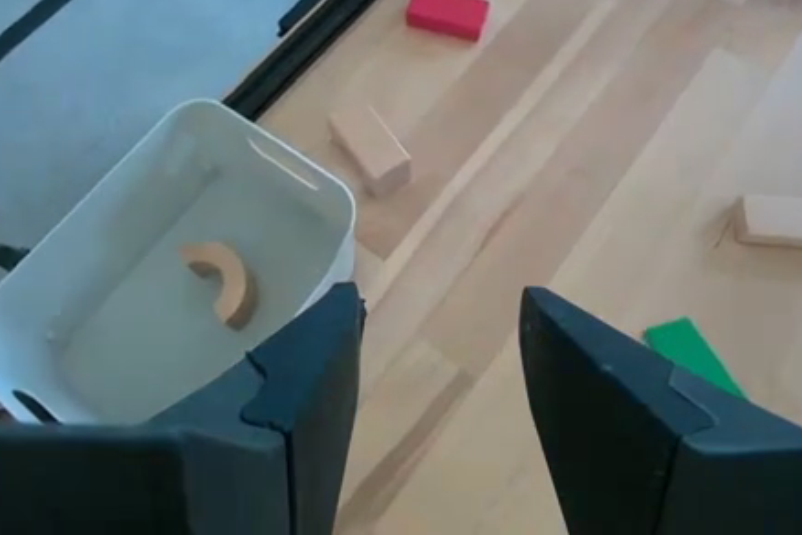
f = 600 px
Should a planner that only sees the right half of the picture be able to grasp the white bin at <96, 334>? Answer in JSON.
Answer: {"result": "no"}
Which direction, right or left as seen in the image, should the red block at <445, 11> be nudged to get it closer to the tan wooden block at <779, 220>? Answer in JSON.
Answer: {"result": "right"}
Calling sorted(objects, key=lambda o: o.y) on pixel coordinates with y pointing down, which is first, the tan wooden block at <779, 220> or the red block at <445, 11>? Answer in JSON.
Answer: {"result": "the red block"}
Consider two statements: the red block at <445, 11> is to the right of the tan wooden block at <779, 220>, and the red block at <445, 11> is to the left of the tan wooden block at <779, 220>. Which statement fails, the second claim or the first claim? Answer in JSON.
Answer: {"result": "the first claim"}
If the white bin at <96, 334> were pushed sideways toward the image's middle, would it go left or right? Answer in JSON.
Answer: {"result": "right"}
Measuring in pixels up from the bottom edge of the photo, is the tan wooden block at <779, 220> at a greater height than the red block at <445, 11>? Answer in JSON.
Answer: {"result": "no"}
